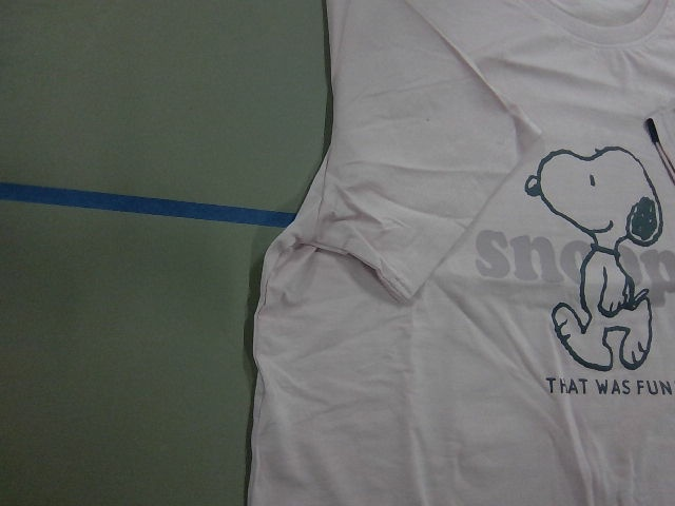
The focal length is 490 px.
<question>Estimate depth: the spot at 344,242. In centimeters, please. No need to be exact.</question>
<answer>32 cm</answer>
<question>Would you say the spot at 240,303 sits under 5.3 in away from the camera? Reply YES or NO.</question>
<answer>NO</answer>
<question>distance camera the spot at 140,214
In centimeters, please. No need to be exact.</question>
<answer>29 cm</answer>
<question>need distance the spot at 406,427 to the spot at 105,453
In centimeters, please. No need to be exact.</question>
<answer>17 cm</answer>
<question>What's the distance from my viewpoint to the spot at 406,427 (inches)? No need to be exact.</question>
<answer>12 in</answer>
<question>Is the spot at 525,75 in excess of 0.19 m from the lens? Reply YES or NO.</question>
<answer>YES</answer>
